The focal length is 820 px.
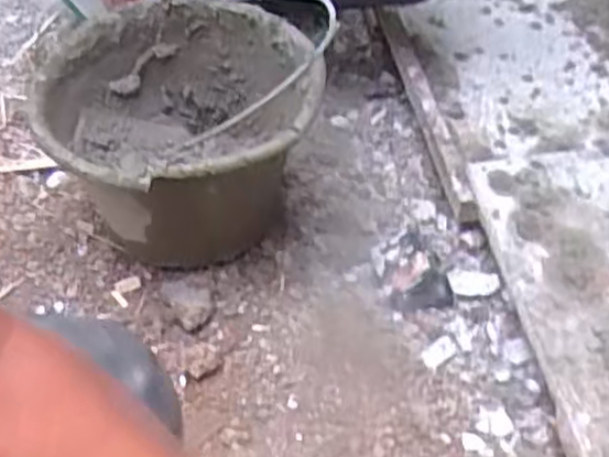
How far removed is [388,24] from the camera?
1209mm

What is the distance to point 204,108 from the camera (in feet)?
3.380

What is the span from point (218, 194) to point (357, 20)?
52.4cm

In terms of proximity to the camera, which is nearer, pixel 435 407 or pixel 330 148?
pixel 435 407

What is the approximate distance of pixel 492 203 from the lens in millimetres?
973

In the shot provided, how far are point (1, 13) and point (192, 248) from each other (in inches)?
22.67

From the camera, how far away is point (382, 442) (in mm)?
832

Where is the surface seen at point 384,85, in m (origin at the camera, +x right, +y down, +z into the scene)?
(0.113, -0.205, 1.203)

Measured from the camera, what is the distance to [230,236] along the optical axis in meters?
0.911

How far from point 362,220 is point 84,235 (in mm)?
345

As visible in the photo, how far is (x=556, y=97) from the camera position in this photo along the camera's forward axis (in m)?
1.148

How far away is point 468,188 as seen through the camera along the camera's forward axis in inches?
38.85

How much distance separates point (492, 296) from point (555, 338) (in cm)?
10.1

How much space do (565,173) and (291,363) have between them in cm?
40.2

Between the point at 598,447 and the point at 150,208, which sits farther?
the point at 150,208

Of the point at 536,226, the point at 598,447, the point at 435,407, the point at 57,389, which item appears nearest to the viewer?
the point at 57,389

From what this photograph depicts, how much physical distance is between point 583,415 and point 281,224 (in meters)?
0.397

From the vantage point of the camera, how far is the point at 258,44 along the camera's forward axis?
955 millimetres

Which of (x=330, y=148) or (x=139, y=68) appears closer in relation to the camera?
(x=139, y=68)

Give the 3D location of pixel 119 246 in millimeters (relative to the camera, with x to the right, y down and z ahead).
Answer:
(-220, 21, 963)

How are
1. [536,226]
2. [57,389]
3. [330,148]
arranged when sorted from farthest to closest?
[330,148] → [536,226] → [57,389]

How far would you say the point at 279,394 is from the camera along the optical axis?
2.803 feet

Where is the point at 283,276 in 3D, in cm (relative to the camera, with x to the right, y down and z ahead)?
(-2.5, 5.6, 96.4)
